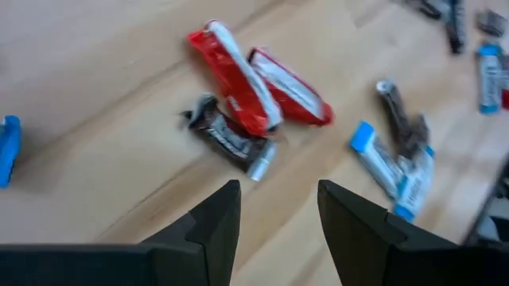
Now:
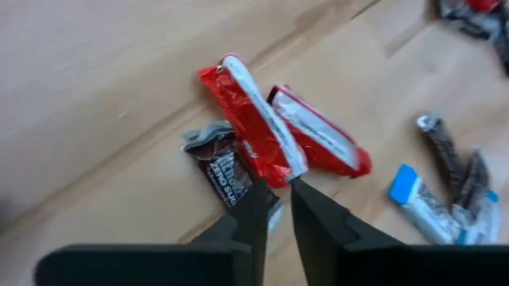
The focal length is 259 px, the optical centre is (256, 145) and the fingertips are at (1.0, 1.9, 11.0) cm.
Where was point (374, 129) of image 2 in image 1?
[340, 91]
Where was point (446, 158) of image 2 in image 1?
[397, 117]
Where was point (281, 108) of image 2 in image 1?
[260, 67]
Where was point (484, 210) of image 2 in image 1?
[423, 162]
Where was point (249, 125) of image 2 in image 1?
[233, 82]
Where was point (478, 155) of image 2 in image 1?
[422, 118]
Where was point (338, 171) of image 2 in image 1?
[307, 121]
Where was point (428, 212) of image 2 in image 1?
[380, 161]
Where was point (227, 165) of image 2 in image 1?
[222, 126]
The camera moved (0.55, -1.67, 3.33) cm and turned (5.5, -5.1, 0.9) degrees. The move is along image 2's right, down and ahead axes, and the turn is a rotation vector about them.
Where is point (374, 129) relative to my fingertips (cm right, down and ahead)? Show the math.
Match in image 1: (340, 91)
Lens distortion: small, but the parallax is too slight for a reliable depth
Depth by eye ≈ 19.8 cm
Right of the camera = (x − centre x) × depth / focal length = (374 − 256) × 19.8 / 259 = 9.0 cm
Down from the camera = (y − centre y) × depth / focal length = (129 − 145) × 19.8 / 259 = -1.2 cm
From the fingertips = (right, down, depth) − fingertips = (9.0, -1.2, 19.8) − (1.0, 1.9, 11.0) = (8.0, -3.1, 8.8) cm
Between the fingers? no
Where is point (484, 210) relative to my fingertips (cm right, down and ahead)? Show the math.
Match in image 1: (423, 162)
Lens distortion: small
Without the rotation = (423, 162) rotated by (-5.5, 5.1, -0.9) degrees = (460, 186)
Shift in x = 460 − 484 = -24 px
Pixels from centre = 460 − 256 = 204 px
Depth = (focal length × move right − pixels from centre × move ahead) / shift = (259 × 0.55 − 204 × 3.33) / (-24) = (142.45 − 679.32) / (-24) = -536.87 / (-24) = 22.4 cm
Right of the camera ≈ 20.0 cm
Down from the camera ≈ 5.8 cm
From the fingertips = (right, down, depth) − fingertips = (20.0, 5.8, 22.4) − (1.0, 1.9, 11.0) = (19.0, 3.9, 11.4) cm
Between the fingers? no
